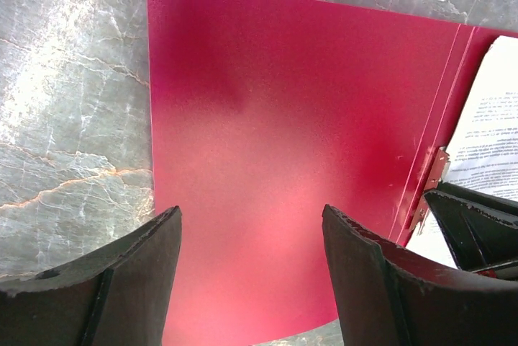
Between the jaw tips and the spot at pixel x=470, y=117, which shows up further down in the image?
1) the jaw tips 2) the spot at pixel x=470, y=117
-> 1) the jaw tips
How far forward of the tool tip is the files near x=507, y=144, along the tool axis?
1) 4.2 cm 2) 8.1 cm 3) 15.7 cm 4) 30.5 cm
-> 3) 15.7 cm
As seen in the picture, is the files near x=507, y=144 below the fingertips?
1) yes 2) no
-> 2) no
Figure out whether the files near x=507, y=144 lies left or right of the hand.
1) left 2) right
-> 2) right
